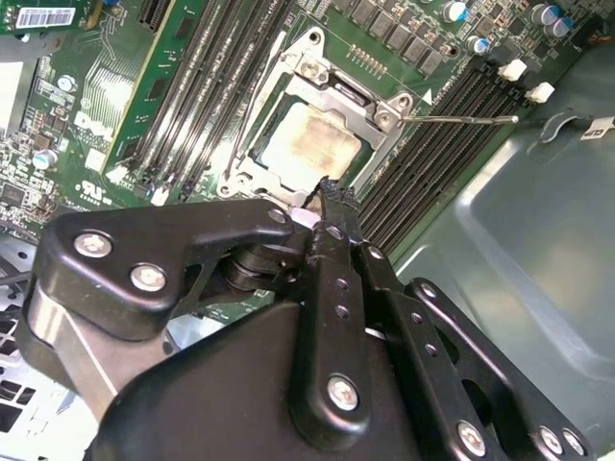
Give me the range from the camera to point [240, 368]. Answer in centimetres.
Its depth is about 6.5 centimetres.
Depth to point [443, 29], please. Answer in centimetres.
Roughly 18.2 centimetres.
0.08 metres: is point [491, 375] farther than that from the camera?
yes
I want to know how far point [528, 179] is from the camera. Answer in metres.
The camera is 0.192 metres from point [528, 179].
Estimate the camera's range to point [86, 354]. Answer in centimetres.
It's 6.1 centimetres away.
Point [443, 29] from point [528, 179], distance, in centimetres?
approx 8.6 centimetres
